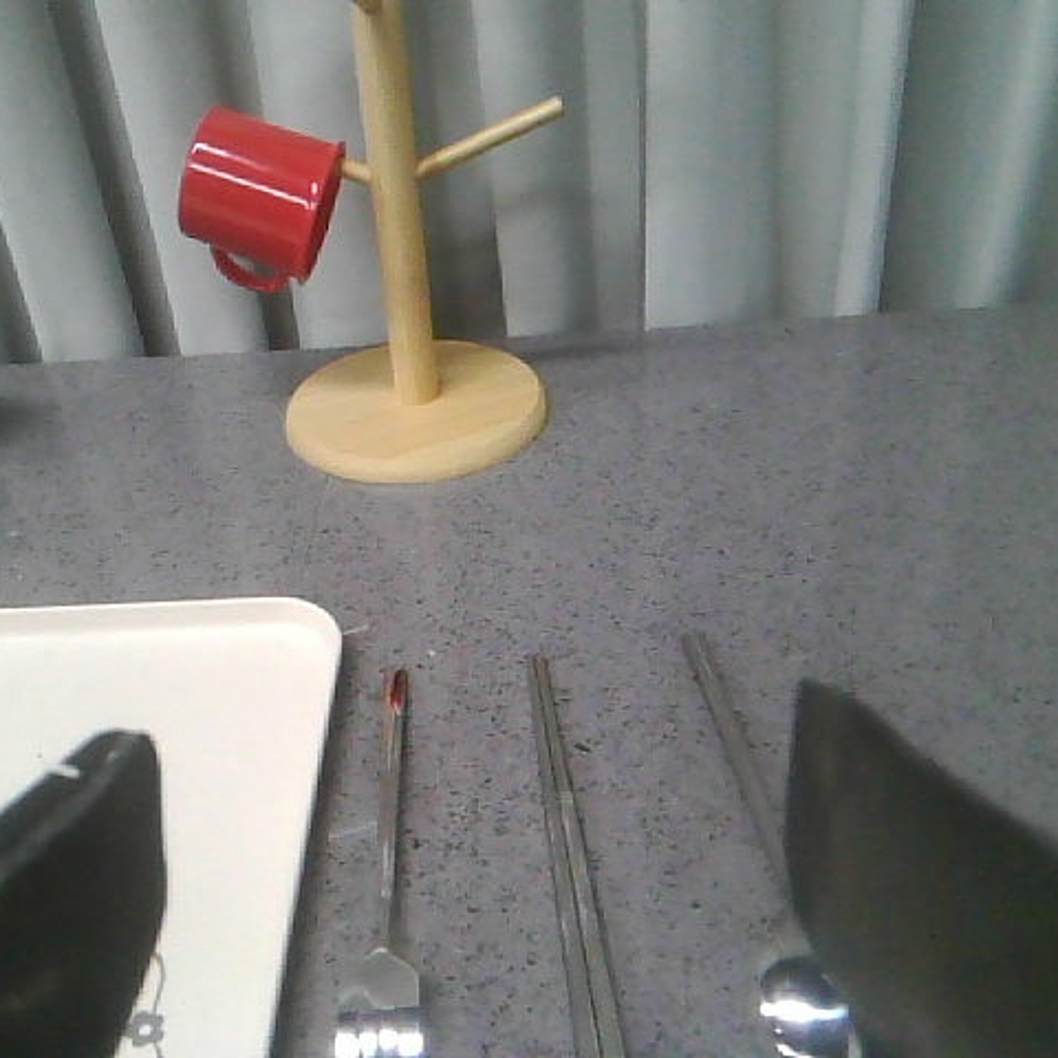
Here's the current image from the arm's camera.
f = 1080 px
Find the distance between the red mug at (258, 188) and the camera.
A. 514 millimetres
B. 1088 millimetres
A

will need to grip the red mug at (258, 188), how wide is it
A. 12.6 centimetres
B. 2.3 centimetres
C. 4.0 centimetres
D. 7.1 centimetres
D

